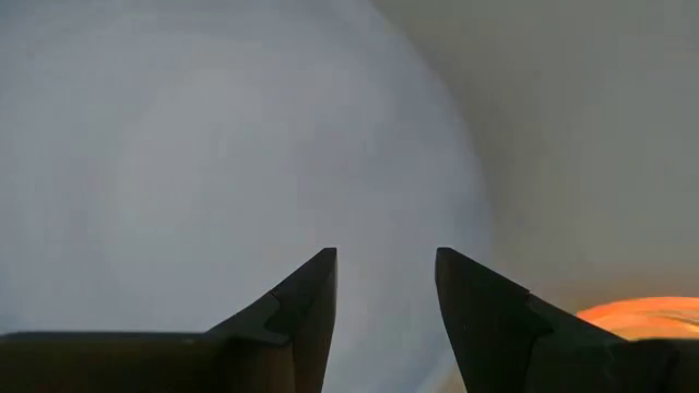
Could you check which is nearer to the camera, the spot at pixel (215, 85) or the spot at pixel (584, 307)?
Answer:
The spot at pixel (215, 85)
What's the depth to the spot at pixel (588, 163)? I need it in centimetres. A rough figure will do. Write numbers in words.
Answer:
Fourteen centimetres
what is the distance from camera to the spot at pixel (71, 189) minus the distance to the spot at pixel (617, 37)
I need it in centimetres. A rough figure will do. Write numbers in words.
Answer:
Two centimetres
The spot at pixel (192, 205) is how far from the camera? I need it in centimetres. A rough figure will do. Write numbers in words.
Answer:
Fifteen centimetres
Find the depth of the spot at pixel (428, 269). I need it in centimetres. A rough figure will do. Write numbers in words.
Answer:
Sixteen centimetres
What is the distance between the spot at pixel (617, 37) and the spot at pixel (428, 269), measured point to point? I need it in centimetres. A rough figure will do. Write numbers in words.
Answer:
Eleven centimetres
